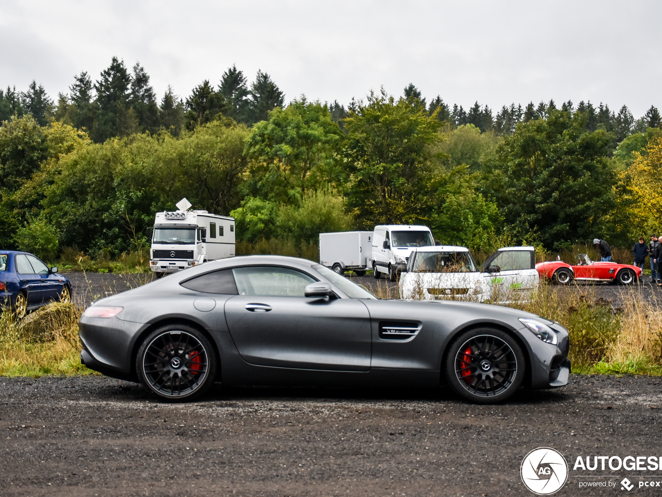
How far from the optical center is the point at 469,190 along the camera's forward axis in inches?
1607

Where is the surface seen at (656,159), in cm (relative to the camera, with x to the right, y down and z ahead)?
(1792, -492, 3760)

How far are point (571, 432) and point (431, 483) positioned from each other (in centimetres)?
170

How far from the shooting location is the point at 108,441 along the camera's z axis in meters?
4.84

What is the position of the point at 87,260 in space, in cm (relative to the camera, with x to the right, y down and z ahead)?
(-1417, 69, 3947)

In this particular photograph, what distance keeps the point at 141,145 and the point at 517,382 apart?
46711 millimetres

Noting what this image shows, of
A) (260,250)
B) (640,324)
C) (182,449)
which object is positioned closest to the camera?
(182,449)

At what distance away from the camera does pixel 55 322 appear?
10.2 meters

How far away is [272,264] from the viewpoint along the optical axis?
6.50 m

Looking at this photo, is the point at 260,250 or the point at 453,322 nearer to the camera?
the point at 453,322

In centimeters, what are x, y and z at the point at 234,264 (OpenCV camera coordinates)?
(-94, 15, 657)

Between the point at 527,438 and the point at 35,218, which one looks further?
the point at 35,218

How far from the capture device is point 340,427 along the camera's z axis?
17.2 feet

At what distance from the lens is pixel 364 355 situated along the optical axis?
20.0ft

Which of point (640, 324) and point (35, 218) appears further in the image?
point (35, 218)

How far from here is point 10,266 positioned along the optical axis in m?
13.6

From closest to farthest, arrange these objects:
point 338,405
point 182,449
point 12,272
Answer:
point 182,449, point 338,405, point 12,272

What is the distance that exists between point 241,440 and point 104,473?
104cm

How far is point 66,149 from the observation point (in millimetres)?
61005

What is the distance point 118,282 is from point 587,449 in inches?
949

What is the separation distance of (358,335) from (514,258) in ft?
40.6

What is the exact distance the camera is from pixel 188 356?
6.20 meters

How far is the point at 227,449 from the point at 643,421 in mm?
3303
